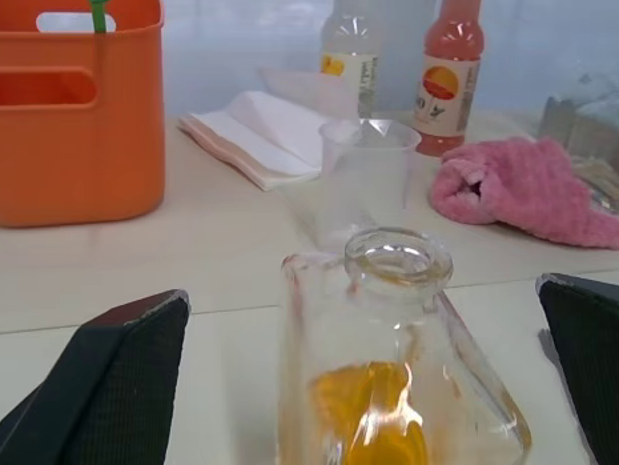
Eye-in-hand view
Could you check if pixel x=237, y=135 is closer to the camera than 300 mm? No.
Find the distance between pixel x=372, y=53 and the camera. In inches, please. Maybe 21.5 in.
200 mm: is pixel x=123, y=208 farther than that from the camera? Yes.
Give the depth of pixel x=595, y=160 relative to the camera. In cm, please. Its depth is about 48.0 cm.
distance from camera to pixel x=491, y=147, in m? Around 0.485 m.
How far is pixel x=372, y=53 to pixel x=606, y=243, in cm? That's roughly 28.8 cm.
